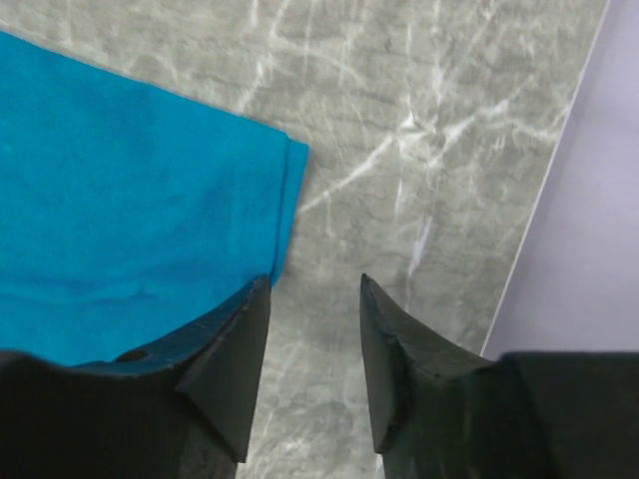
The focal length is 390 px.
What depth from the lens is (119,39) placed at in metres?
0.16

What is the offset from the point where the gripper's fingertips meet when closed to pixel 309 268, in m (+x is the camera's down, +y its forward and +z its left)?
(-0.003, 0.045, 0.004)

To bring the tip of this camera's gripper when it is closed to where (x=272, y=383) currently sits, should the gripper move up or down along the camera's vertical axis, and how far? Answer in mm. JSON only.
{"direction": "down", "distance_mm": 55}

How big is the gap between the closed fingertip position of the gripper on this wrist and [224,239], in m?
0.06

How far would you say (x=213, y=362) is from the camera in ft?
0.26

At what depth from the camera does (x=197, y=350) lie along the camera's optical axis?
0.260 feet

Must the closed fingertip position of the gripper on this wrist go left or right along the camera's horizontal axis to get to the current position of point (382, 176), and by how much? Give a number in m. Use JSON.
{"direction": "right", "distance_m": 0.033}

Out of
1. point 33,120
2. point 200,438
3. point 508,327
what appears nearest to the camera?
point 200,438

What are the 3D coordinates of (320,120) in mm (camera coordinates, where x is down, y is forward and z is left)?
(-55, 186, 3)

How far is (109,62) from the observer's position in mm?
163

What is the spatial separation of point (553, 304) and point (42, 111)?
0.27m

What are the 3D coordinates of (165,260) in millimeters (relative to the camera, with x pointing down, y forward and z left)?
(11, 176, 73)

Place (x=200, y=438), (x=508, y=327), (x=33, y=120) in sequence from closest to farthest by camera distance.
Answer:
(x=200, y=438) < (x=33, y=120) < (x=508, y=327)

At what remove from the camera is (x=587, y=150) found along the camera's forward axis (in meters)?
0.21

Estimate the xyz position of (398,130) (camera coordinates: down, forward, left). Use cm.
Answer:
(-5.3, 19.5, -3.5)

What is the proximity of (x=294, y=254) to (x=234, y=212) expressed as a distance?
0.04 metres

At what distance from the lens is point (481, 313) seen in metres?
0.22

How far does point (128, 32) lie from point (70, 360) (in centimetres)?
14.5

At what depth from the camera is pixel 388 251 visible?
0.663ft

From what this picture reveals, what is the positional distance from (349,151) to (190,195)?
7.7 centimetres

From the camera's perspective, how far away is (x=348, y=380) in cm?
20.7

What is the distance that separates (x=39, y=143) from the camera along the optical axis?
0.16m

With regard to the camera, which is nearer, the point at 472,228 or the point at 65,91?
the point at 65,91

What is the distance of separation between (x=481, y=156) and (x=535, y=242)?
0.06 metres

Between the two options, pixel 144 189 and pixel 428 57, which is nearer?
pixel 144 189

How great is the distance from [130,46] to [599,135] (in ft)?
0.78

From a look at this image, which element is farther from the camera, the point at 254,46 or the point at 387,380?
the point at 254,46
